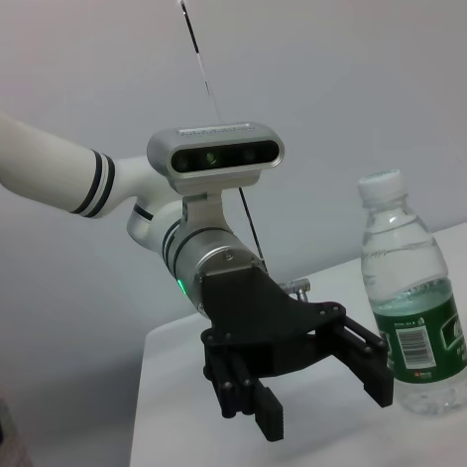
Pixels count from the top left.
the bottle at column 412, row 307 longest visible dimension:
7 inches
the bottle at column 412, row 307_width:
2 inches
